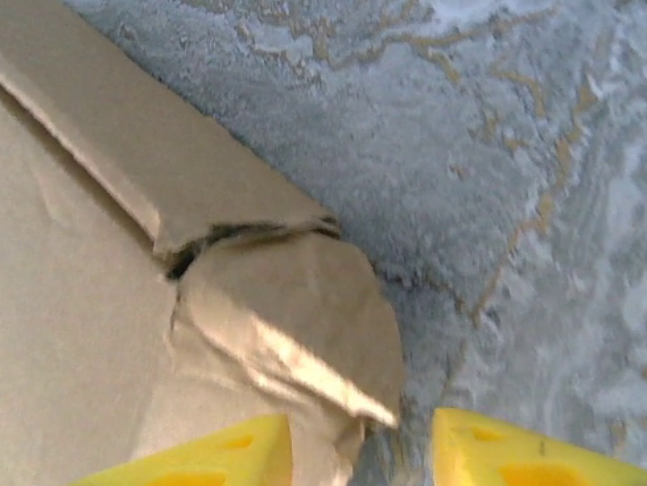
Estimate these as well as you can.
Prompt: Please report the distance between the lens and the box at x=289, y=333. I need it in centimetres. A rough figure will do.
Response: The camera is separated from the box at x=289, y=333 by 10 cm.

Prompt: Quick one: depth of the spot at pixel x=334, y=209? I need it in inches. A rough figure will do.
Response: From where the picture was taken, the spot at pixel x=334, y=209 is about 5 in away.

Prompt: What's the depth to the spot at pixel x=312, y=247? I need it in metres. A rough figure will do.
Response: The spot at pixel x=312, y=247 has a depth from the camera of 0.11 m.

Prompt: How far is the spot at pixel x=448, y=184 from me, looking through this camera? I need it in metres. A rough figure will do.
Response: The estimated depth of the spot at pixel x=448, y=184 from the camera is 0.12 m.

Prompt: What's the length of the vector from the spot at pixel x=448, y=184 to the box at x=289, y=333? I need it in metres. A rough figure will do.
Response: The estimated distance from the box at x=289, y=333 to the spot at pixel x=448, y=184 is 0.05 m.

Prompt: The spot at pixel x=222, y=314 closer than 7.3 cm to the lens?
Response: no

